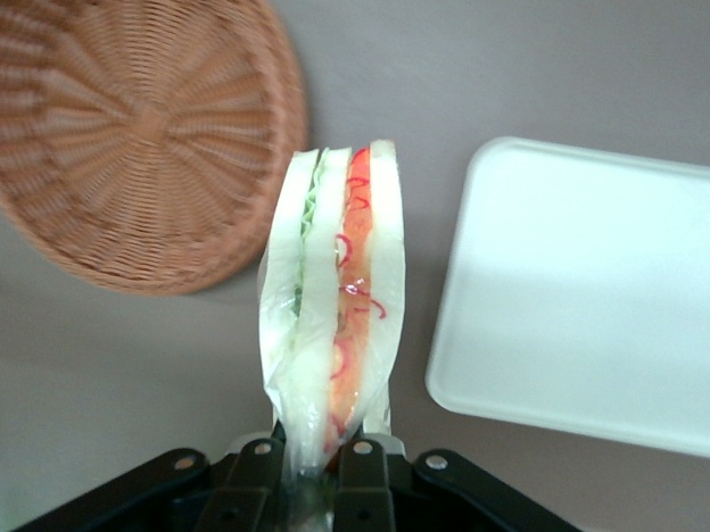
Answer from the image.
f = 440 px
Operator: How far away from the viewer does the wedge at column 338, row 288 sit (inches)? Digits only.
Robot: 5.8
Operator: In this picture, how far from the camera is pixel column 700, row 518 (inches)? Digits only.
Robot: 17.9
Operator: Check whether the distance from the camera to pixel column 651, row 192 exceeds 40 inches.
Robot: no
